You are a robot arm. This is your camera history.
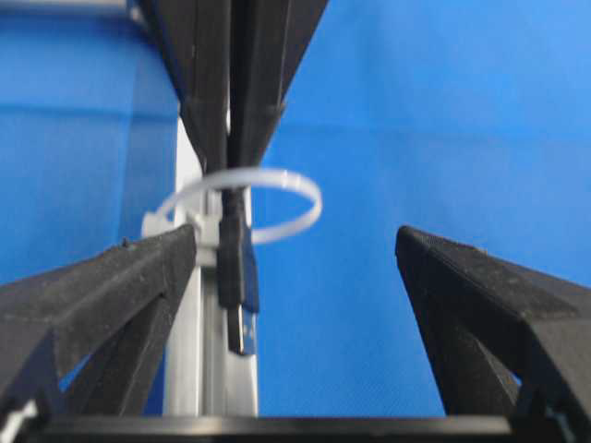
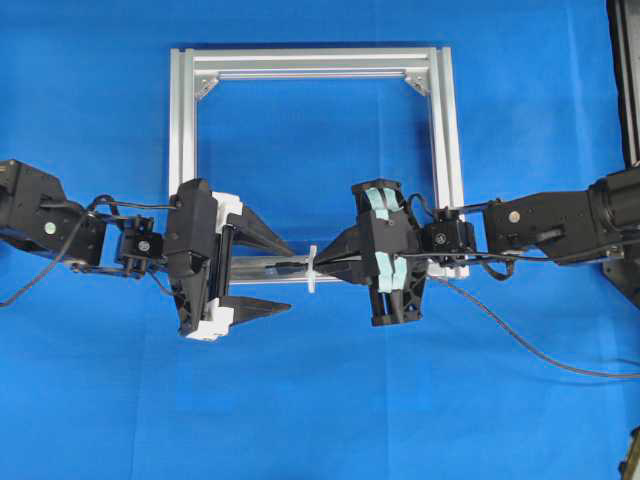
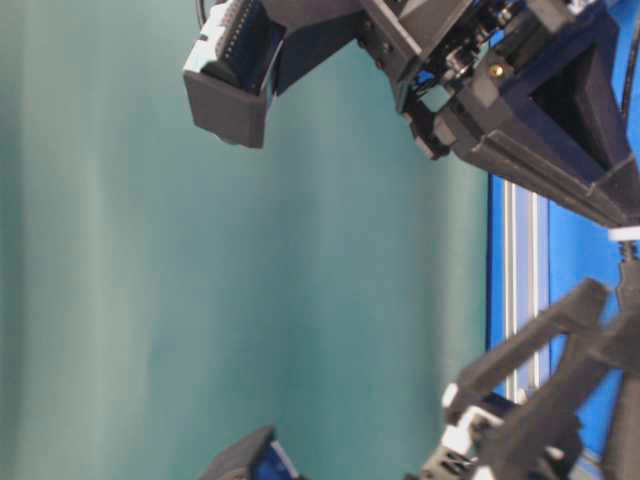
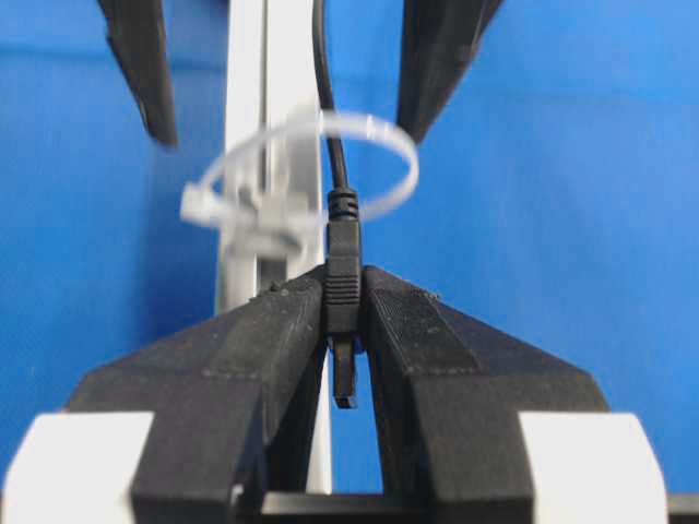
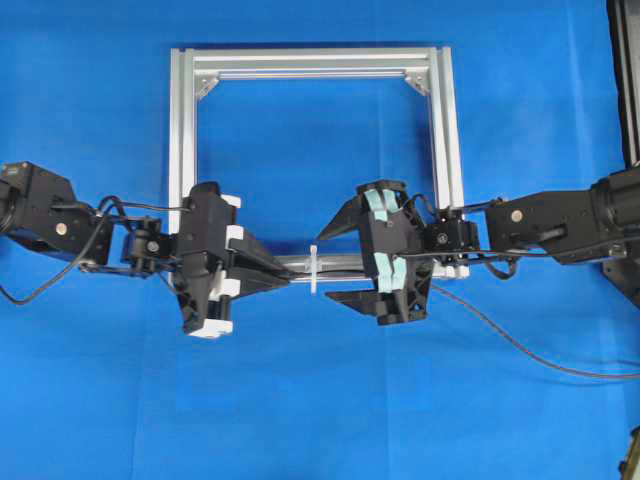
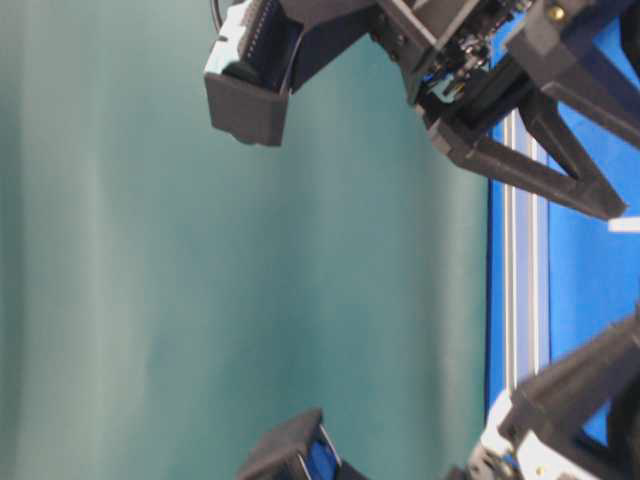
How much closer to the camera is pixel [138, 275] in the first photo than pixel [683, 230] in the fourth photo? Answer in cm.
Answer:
13.4 cm
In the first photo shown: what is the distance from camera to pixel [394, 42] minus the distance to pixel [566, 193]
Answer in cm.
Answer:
4.3 cm
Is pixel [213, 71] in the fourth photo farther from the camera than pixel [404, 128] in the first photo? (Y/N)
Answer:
N
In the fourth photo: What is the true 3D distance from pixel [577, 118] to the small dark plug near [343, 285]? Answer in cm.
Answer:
16.7 cm
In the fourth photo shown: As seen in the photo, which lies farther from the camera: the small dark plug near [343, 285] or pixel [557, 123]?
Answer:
Pixel [557, 123]
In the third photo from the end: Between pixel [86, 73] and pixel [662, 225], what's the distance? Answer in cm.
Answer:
20.9 cm
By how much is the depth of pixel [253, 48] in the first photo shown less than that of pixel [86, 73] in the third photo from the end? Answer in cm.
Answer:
8.6 cm
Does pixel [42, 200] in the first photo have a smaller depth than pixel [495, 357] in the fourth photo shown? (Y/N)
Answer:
N
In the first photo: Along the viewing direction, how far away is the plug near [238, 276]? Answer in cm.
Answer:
15.0 cm
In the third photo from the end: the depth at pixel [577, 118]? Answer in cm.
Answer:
26.6 cm
